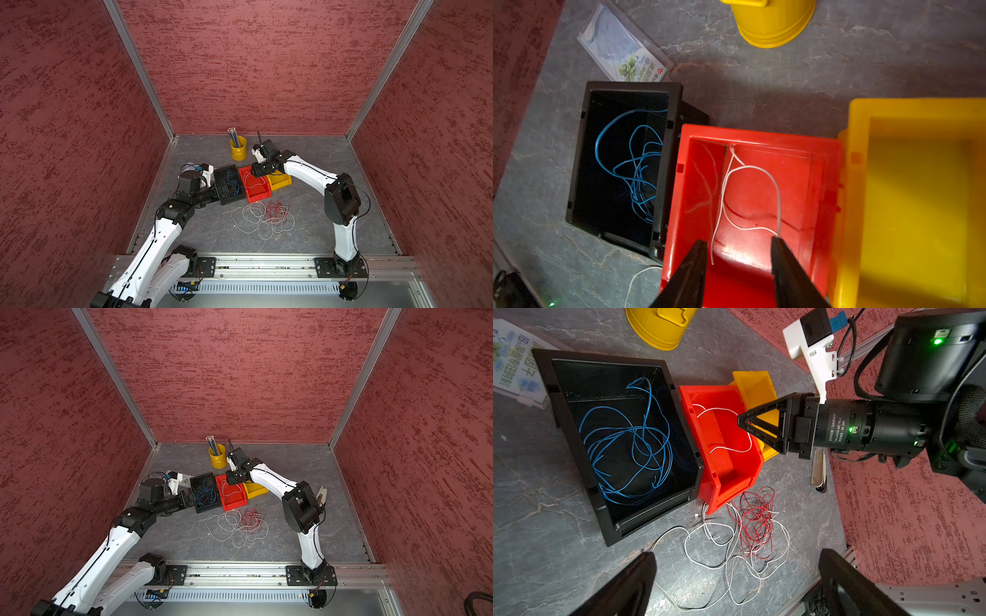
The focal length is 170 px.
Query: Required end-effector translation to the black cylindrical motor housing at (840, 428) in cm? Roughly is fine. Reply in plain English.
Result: I'd say 12 centimeters right, 3 centimeters up and 13 centimeters forward.
